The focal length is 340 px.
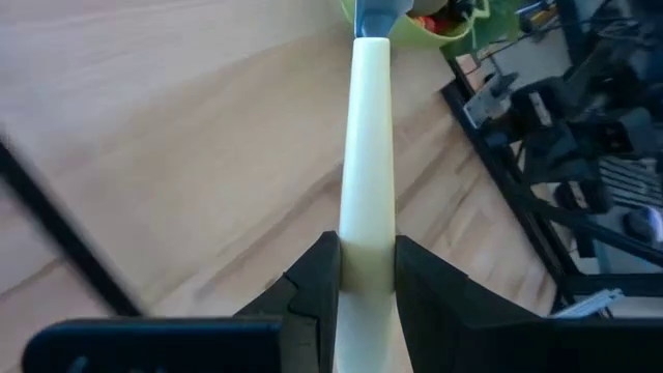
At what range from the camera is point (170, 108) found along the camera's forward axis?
0.210 meters

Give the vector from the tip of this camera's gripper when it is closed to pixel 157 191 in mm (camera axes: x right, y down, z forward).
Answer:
(-114, -18, 86)

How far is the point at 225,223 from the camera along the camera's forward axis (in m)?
0.214

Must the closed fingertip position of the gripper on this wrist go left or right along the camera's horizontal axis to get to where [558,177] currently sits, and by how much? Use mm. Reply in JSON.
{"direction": "right", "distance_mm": 274}

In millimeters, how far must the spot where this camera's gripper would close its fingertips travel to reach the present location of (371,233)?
9

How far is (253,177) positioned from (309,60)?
0.388 ft

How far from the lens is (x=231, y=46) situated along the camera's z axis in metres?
0.245

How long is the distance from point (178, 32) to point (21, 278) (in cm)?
22.8

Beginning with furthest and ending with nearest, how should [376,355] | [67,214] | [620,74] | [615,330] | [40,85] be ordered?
1. [620,74]
2. [67,214]
3. [40,85]
4. [376,355]
5. [615,330]

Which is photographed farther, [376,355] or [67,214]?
[67,214]

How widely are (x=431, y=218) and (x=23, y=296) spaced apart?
490mm

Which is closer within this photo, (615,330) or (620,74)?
(615,330)

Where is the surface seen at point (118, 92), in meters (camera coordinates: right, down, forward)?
(-0.127, -0.057, 0.196)

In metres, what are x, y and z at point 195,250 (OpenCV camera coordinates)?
(-0.083, 0.036, 0.200)

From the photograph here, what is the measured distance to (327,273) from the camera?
0.077 metres

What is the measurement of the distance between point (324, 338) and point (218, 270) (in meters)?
0.305

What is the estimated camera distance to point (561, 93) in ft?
1.380

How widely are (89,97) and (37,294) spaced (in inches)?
7.23

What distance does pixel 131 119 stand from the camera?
0.644ft

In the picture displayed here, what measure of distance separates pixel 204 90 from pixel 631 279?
771 millimetres

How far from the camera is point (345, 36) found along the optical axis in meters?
0.315

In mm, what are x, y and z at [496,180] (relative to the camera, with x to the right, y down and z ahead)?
(323, -17, 664)

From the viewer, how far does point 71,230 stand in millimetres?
285

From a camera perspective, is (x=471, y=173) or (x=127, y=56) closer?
(x=127, y=56)

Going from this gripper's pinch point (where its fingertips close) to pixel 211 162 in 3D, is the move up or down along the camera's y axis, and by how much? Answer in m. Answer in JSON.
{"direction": "up", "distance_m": 0.037}

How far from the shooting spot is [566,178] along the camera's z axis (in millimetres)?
420

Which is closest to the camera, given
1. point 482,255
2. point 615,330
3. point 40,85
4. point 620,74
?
point 615,330
